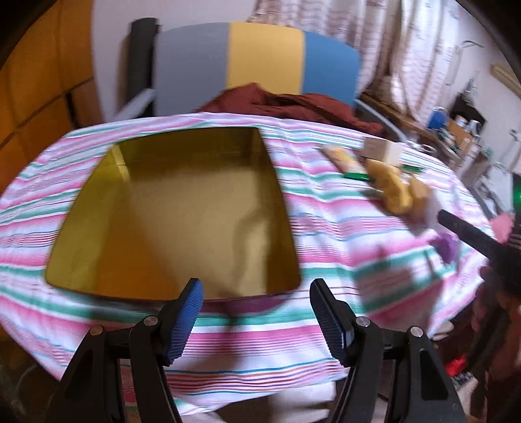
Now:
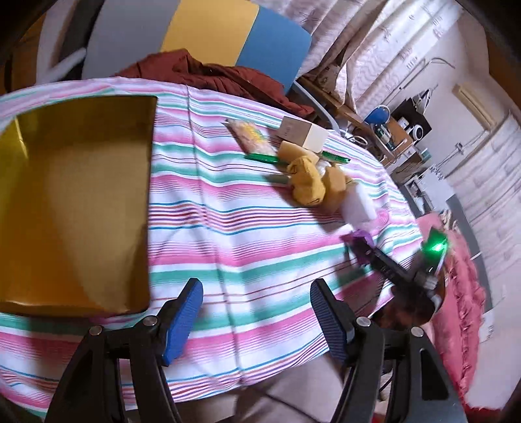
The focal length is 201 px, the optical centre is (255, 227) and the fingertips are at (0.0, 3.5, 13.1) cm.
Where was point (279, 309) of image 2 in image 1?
[386, 300]
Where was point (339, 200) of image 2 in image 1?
[422, 207]
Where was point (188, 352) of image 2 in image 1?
[313, 336]
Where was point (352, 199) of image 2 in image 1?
[432, 205]
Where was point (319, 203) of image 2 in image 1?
[407, 211]
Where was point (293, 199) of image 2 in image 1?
[386, 209]
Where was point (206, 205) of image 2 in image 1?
[320, 217]
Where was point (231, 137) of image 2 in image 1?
[326, 160]
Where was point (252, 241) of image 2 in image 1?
[360, 245]
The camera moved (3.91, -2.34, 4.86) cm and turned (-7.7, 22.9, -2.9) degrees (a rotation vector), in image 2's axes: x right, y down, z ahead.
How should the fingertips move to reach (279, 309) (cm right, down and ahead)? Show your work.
Same point in image 1: (386, 300)
Lens distortion: too large to triangulate
Estimated depth ≈ 20.2 cm
Right of the camera ≈ 2.6 cm
Down from the camera ≈ 8.8 cm
From the fingertips = (right, down, depth) − fingertips = (2.6, 8.8, 20.2) − (0.0, 3.5, 13.1) = (2.6, 5.3, 7.1) cm
Between the fingers? no
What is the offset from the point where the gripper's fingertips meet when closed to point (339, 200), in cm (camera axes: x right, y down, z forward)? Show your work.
Same point in image 1: (422, 207)
Lens distortion: too large to triangulate
Estimated depth ≈ 29.3 cm
Right of the camera ≈ 13.2 cm
Down from the camera ≈ -4.2 cm
From the fingertips = (right, down, depth) − fingertips = (13.2, -4.2, 29.3) − (0.0, 3.5, 13.1) = (13.2, -7.7, 16.2) cm
Between the fingers? no
